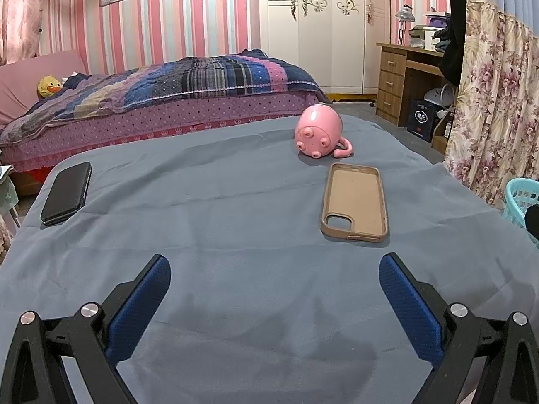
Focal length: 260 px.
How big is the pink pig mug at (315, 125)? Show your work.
Physical span ≈ 8.5 cm
Endpoints: (308, 107), (327, 154)
Span in the image = √((327 - 308)² + (154 - 107)²) = 51 px
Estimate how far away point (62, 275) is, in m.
0.20
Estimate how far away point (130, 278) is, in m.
0.21
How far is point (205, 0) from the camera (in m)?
2.39
